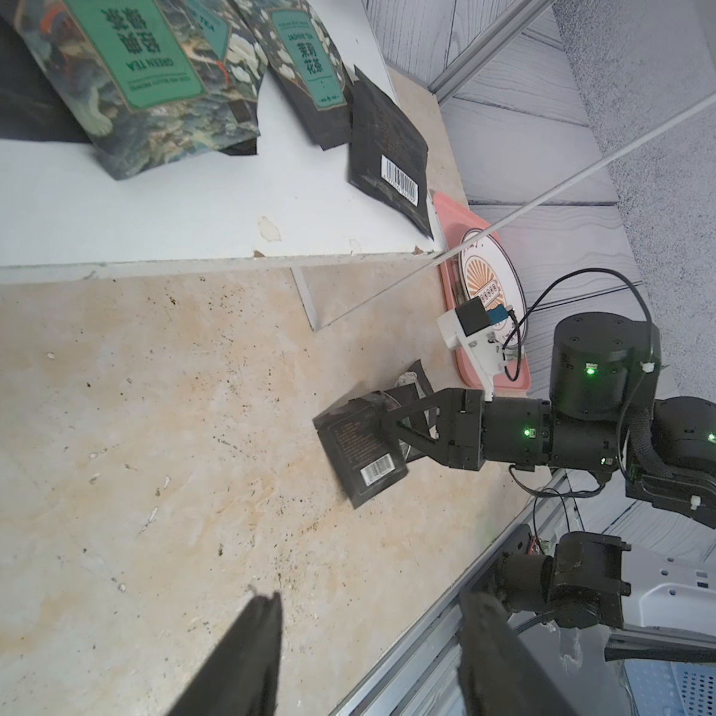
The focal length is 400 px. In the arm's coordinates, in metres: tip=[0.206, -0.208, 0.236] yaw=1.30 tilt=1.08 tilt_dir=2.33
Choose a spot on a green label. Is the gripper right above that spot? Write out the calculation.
Green label: pixel (127, 28)
Where the gripper would land: (359, 607)
Offset right in the picture ≈ -0.072 m
Offset up in the picture ≈ 0.175 m
Picture right, in the arm's axes = (cos(yaw), sin(yaw)) = (cos(1.30), sin(1.30)) = (0.267, 0.964)
Picture up, in the arm's axes = (-sin(yaw), cos(yaw)) = (-0.964, 0.267)
Move = offset right × picture right + offset up × picture up = -0.072 × (0.267, 0.964) + 0.175 × (-0.964, 0.267) = (-0.188, -0.023) m
Goal = tip + move = (0.206, -0.208) + (-0.188, -0.023) = (0.018, -0.231) m
Length of the move = √((-0.188)² + (-0.023)²) = 0.189 m
Lined up (within 0.02 m)? 0.189 ≥ 0.02, so no
